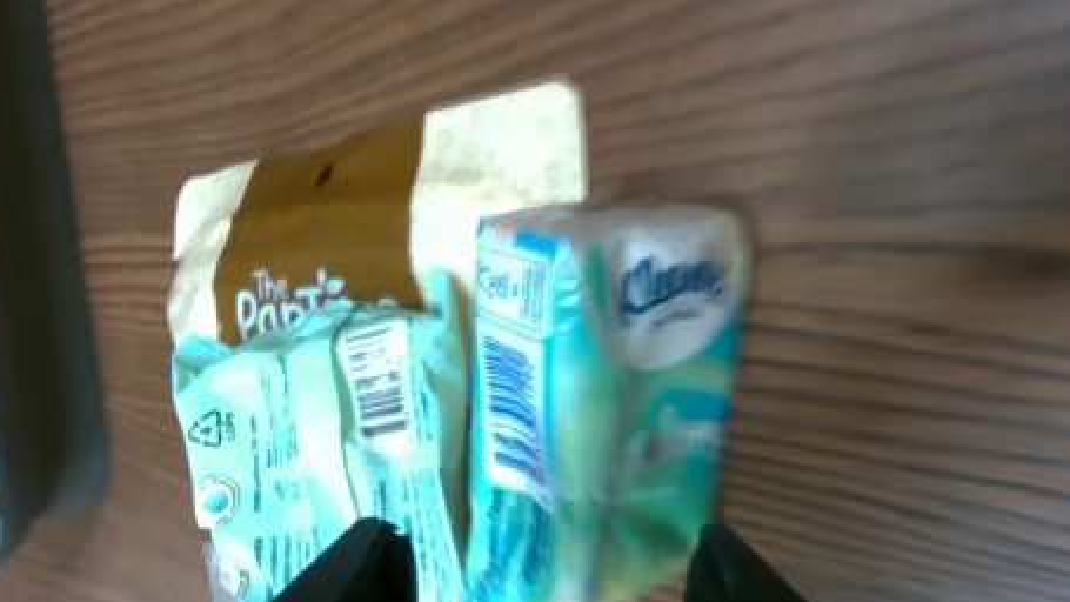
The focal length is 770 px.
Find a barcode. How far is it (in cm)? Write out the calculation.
Pixel: (377, 346)
Endpoints: (369, 325), (390, 431)
Span in pixels = √((390 - 369)² + (431 - 325)²) = 108 px
True span ≈ 2.4 cm
Depth = focal length · true span / span in pixels = 770 · 2.4 / 108 = 17.1 cm
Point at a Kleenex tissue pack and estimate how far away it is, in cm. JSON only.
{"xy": [612, 285], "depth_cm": 11.6}
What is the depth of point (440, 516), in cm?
16.4
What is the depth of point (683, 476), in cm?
14.1
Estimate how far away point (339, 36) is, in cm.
20.7
